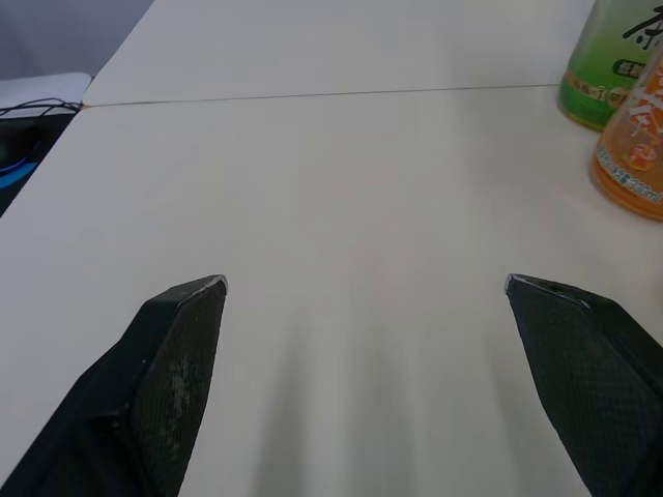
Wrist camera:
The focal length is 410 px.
Tell me how far into the scene the surface at (132, 330) sits, measured from the camera. In cm, please. Tell me briefly. Answer: Maybe 6.8 cm.
If I'm looking through this camera, how far away is the surface at (130, 48) (cm)? Tell me briefly. Answer: It's 36.5 cm away.
How far does the camera sit from the surface at (23, 217) (cm)? Tell me briefly. Answer: 23.3 cm.
What distance separates the surface at (58, 85) from the camera (cm)? Tell me briefly. Answer: It's roughly 83.8 cm from the lens.
Which is further into the scene, the surface at (164, 357) or the surface at (578, 118)? Tell me briefly. Answer: Farther: the surface at (578, 118)
Depth reading at the surface at (616, 316) (cm)? Tell me briefly. Answer: It's roughly 7.2 cm from the lens.
